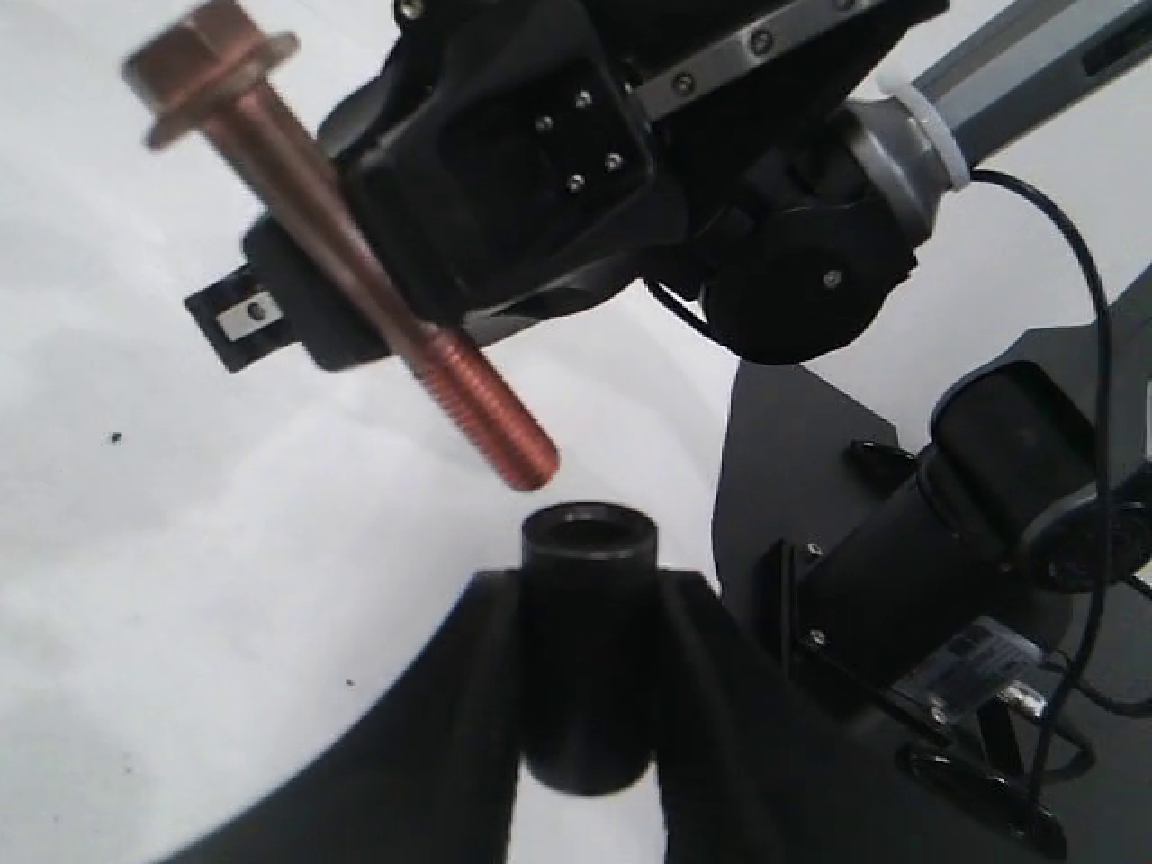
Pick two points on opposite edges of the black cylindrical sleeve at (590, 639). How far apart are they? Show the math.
Physical span ≈ 3.5 cm
Endpoints: (590, 503), (590, 796)
Span in the image = 796 - 503 = 293 px
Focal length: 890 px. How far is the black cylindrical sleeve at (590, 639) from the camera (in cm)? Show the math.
Distance = focal length · physical span / span in the image = 890 · 3.5 / 293 = 10.6 cm
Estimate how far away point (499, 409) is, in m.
0.13
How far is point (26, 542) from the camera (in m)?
0.26
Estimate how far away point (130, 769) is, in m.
0.23
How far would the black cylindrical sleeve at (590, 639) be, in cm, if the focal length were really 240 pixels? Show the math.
Distance = focal length · physical span / span in the image = 240 · 3.5 / 293 = 2.9 cm
